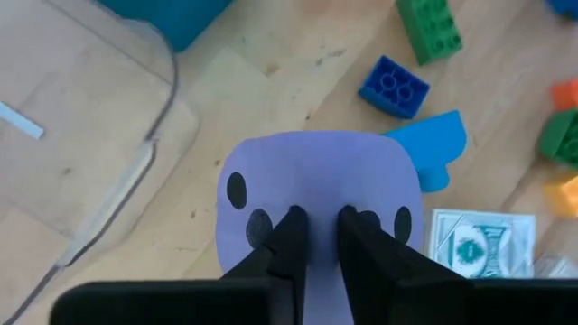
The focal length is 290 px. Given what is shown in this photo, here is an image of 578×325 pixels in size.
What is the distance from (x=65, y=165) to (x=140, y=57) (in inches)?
4.12

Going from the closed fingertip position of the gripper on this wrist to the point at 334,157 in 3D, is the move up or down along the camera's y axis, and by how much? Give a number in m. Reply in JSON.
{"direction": "up", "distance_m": 0.022}

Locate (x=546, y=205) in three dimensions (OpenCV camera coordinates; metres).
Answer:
(0.232, 0.036, 0.263)

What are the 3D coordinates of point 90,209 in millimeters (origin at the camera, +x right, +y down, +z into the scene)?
(-159, 35, 229)

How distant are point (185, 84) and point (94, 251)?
151 millimetres

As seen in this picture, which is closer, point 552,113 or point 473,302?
point 473,302

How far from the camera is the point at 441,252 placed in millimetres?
233

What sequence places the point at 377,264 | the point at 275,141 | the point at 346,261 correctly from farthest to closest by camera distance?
the point at 275,141 > the point at 346,261 > the point at 377,264

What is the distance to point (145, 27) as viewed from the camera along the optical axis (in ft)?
0.776

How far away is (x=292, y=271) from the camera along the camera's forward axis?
61mm

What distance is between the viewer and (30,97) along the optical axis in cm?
22.8

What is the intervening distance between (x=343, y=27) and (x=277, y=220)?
20.6 cm

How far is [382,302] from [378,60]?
209 millimetres

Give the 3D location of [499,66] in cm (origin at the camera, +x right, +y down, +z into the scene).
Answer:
(18.9, -9.0, 26.2)

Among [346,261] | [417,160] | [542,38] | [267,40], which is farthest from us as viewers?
[542,38]

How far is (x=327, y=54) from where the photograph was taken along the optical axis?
0.249 m

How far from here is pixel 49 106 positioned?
9.01 inches

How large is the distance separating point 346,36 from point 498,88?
0.146m

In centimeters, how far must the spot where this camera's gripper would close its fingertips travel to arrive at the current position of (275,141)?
3.2

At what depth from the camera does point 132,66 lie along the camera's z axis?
0.234 meters

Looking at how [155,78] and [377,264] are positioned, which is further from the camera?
[155,78]

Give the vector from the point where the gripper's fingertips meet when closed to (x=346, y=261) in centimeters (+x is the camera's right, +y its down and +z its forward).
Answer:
(0.6, 0.9, -2.4)

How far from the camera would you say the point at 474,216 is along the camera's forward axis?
0.238m

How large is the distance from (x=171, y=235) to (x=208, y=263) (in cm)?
3.7

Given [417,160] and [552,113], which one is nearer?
[417,160]

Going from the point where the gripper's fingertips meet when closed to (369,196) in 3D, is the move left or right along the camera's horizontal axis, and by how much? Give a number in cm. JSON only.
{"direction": "right", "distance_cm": 1.9}

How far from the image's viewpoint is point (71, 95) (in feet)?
0.755
